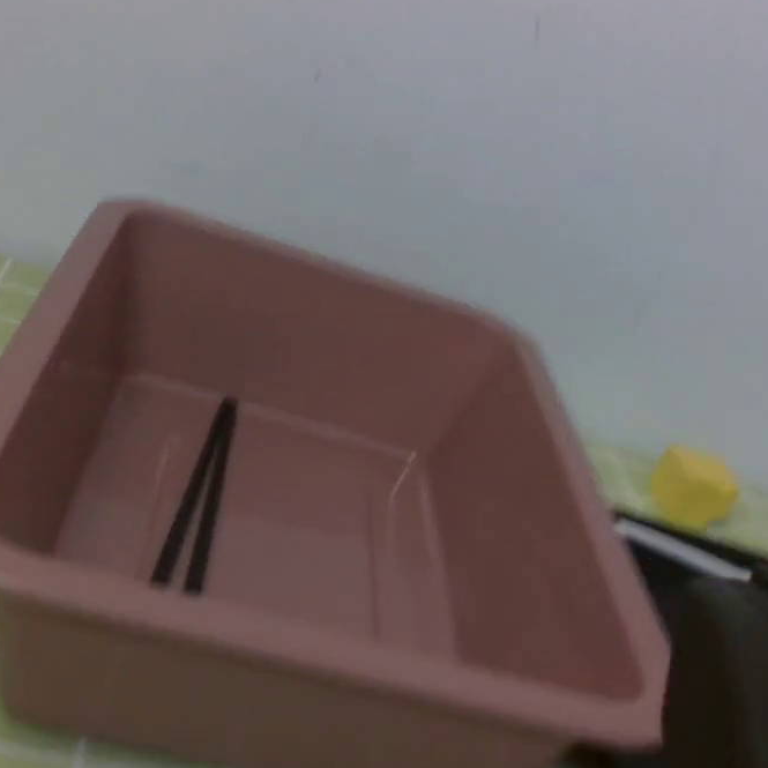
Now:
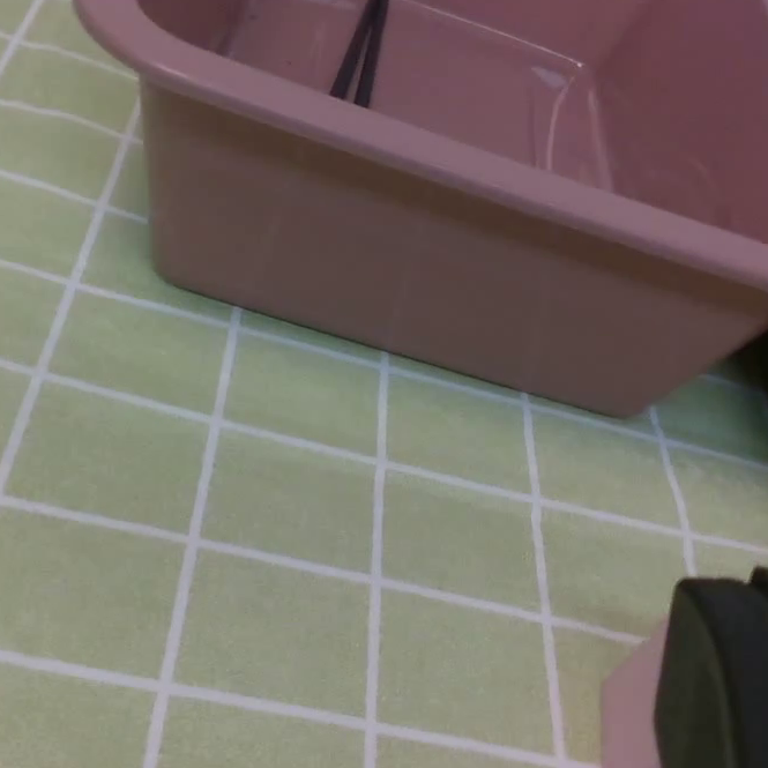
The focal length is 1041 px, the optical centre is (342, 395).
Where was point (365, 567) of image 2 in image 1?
out of view
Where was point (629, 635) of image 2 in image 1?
out of view
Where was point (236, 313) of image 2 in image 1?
[81, 745]
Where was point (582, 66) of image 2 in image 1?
[415, 456]
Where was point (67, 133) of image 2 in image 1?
out of view
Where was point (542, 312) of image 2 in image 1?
[365, 745]
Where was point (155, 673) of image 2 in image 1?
out of view
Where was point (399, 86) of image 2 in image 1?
[247, 500]
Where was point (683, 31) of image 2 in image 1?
[494, 439]
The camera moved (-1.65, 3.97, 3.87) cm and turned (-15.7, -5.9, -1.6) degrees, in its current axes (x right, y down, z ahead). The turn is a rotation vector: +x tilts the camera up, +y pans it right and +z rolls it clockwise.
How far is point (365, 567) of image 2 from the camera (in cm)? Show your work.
Same point in image 1: out of view, so can't triangulate
Depth ≈ 26.0 cm
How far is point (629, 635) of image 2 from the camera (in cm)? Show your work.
Same point in image 1: out of view, so can't triangulate
Depth ≈ 27.4 cm
